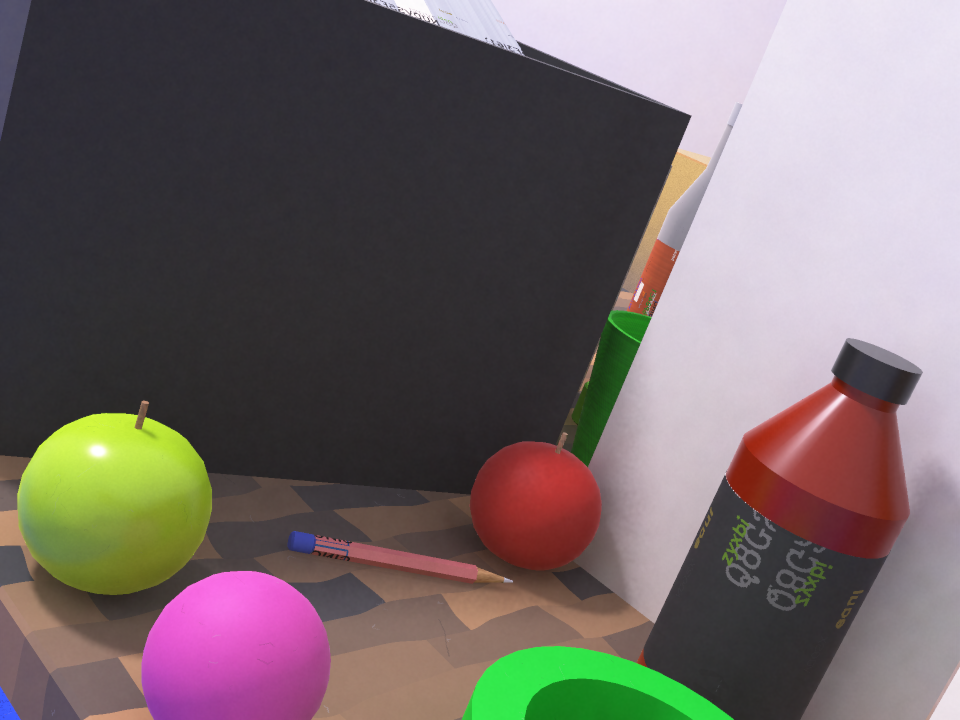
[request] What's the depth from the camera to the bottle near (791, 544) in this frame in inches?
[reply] 15.9 inches
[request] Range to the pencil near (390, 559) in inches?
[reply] 18.8 inches
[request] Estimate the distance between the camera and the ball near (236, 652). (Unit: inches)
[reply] 12.3 inches
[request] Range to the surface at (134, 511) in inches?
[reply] 14.4 inches
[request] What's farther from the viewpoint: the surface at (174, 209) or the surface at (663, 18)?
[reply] The surface at (663, 18)
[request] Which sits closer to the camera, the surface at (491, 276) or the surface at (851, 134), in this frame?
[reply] The surface at (851, 134)
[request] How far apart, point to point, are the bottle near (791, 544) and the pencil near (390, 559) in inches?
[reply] 6.7 inches
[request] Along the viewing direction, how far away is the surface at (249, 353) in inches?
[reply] 19.2 inches
